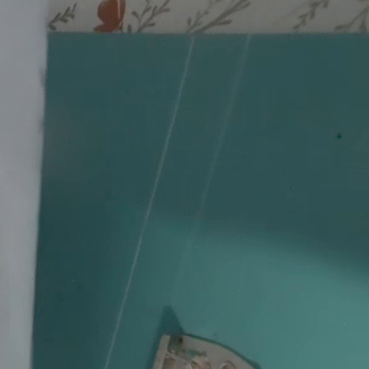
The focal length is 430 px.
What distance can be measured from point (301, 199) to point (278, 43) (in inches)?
2.02

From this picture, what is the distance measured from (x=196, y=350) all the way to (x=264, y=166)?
0.222ft

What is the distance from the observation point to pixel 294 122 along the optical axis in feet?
0.557

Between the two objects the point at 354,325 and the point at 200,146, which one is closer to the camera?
the point at 354,325

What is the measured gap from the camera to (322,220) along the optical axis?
16.3cm

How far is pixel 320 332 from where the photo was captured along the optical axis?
0.523ft

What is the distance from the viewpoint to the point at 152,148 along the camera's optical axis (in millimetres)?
187

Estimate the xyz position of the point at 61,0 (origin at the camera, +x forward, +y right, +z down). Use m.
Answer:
(0.211, -0.060, -0.085)

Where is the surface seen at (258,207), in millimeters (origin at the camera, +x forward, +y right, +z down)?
(170, 23, 8)

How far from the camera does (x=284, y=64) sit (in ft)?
0.567

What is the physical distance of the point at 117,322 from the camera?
0.184 m

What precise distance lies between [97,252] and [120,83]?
0.231ft

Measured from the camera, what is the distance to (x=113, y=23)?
20.0 centimetres

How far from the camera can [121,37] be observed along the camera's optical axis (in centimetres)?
19.7

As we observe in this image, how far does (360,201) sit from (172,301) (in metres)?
0.069

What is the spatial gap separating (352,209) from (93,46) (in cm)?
12.0

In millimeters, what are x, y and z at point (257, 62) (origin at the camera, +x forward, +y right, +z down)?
(176, 22, -40)

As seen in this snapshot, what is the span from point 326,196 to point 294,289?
30mm

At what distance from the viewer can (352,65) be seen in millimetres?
166
